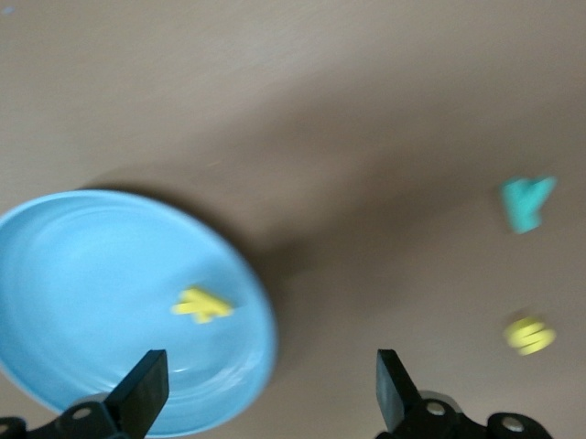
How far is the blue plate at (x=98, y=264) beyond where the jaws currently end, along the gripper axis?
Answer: 0.075m
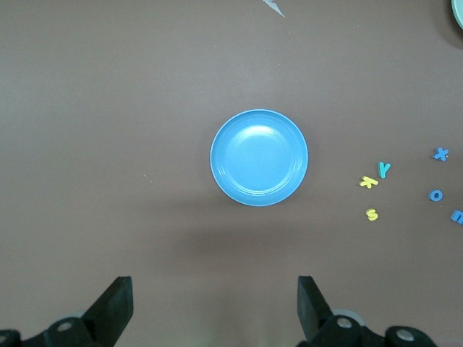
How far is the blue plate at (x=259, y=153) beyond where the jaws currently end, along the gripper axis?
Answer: 0.428m
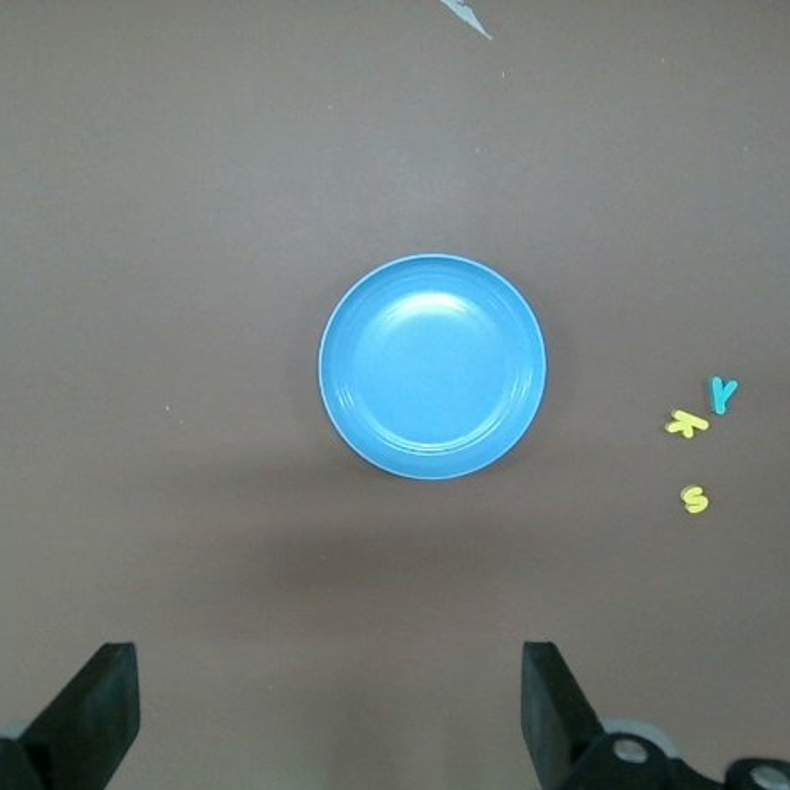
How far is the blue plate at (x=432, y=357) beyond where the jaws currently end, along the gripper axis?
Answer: 0.428m
